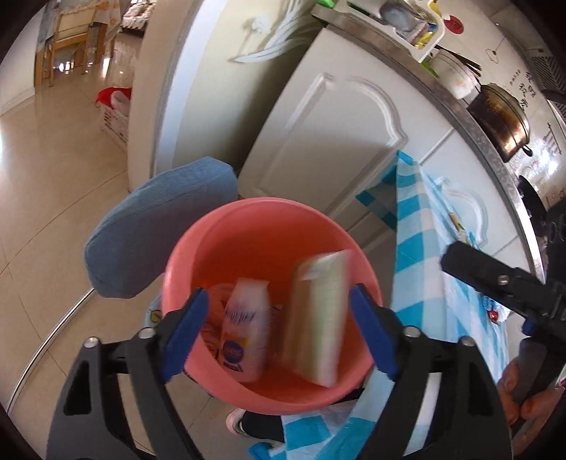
The range from the camera to the point at (186, 222) is 248 millimeters.
The range from the camera to the point at (123, 257) is 186 millimeters.
The range from the camera to the point at (363, 90) is 409 millimeters.
